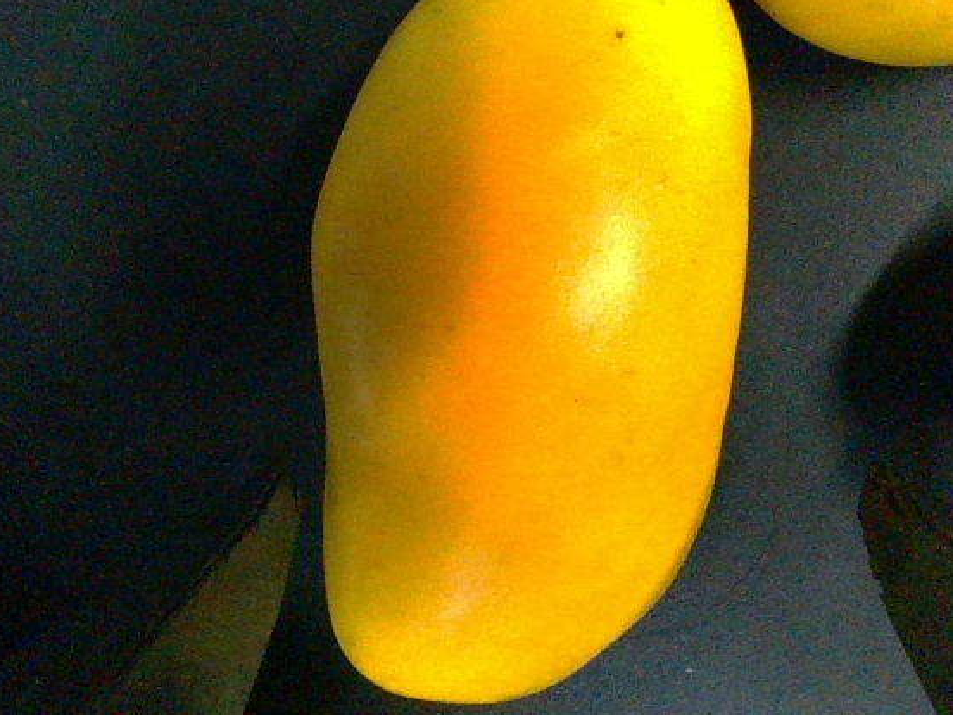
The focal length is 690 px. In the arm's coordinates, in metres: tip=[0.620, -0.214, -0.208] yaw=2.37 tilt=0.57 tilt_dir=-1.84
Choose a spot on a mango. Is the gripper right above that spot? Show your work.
Mango: at (536, 320)
Where the gripper would land: (546, 463)
Offset right in the image: about 0.004 m
Offset up in the image: about 0.022 m
Image right, in the arm's axes = (cos(yaw), sin(yaw)) = (cos(2.37), sin(2.37)) = (-0.717, 0.697)
Image up, in the arm's axes = (-sin(yaw), cos(yaw)) = (-0.697, -0.717)
Move = offset right * image right + offset up * image up = 0.004 * (-0.717, 0.697) + 0.022 * (-0.697, -0.717) = (-0.018, -0.013) m
New position = tip + move = (0.620, -0.214) + (-0.018, -0.013) = (0.602, -0.227) m
Length of the move = sqrt((-0.018)^2 + (-0.013)^2) = 0.022 m
Lined up (within 0.02 m)? 0.022 >= 0.02, so no
